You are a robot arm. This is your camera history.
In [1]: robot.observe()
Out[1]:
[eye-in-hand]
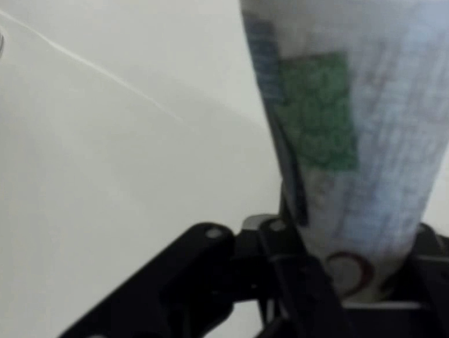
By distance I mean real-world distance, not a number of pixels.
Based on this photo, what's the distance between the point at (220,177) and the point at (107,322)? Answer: 16.0 cm
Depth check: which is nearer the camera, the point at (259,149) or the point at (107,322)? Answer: the point at (107,322)
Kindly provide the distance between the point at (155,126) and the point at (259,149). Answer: 8.2 cm
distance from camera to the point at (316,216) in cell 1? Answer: 11.2 cm
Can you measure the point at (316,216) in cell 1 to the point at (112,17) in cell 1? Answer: 29.1 cm
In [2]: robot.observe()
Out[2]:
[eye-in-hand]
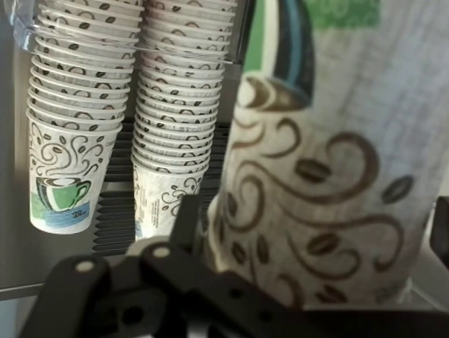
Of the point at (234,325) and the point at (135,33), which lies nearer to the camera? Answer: the point at (234,325)
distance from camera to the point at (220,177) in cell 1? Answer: 24.5 cm
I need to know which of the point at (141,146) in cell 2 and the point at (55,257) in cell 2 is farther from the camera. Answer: the point at (55,257) in cell 2
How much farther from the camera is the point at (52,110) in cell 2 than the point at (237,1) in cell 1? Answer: 9.9 cm
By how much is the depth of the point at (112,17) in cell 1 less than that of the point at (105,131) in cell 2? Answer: 5.5 cm
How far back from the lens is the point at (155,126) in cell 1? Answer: 28.4 cm
